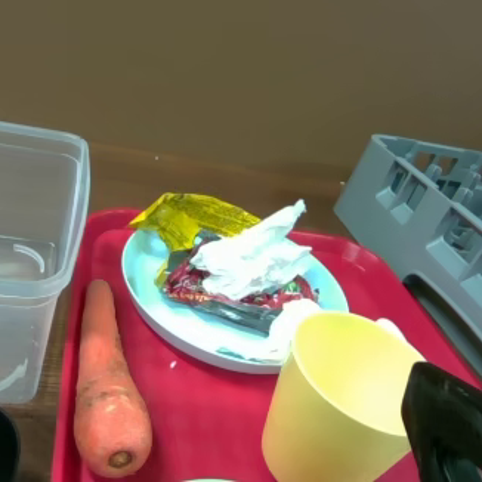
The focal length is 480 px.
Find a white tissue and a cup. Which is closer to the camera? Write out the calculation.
White tissue: pixel (252, 260), depth ≈ 36.4 cm
Cup: pixel (333, 430), depth ≈ 21.6 cm
Compare the depths: 21.6 < 36.4
Answer: cup
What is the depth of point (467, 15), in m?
0.574
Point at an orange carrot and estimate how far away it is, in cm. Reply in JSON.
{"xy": [113, 423], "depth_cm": 23.3}
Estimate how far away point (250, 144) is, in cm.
63.9
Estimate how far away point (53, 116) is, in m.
0.596
